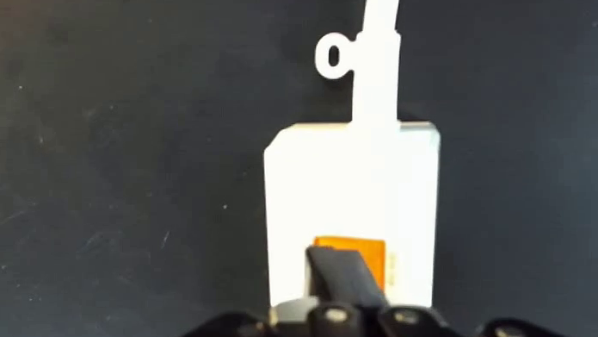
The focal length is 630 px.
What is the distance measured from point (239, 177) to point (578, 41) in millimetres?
120

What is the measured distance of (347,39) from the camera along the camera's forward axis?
222 mm

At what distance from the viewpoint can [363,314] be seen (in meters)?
0.14

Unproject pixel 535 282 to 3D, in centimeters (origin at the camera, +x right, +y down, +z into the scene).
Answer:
(8.2, 4.0, 23.0)

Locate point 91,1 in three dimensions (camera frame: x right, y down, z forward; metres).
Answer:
(-0.078, -0.063, 0.236)

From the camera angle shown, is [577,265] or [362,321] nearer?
[362,321]

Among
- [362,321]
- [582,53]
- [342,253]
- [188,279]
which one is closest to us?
[362,321]

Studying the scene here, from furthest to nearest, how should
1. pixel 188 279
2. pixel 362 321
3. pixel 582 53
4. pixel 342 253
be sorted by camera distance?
1. pixel 188 279
2. pixel 582 53
3. pixel 342 253
4. pixel 362 321

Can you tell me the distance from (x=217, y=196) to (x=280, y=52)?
6.1 centimetres

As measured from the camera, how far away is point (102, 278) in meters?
0.27

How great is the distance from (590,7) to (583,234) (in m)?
0.07

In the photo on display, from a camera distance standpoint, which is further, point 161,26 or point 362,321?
point 161,26

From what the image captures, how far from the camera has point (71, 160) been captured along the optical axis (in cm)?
25.4

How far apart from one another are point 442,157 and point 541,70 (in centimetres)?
4.0

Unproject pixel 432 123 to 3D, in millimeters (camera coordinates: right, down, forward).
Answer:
(44, -15, 222)

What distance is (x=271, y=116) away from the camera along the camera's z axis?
23.4 centimetres

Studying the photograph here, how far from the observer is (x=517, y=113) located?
0.22m

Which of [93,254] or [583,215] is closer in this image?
[583,215]

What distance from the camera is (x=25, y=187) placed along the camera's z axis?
26.2 cm

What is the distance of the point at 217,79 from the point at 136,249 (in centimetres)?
8.1

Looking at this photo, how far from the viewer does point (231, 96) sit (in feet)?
0.77

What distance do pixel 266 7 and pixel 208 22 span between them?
0.02m

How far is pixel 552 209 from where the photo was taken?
22.3 cm
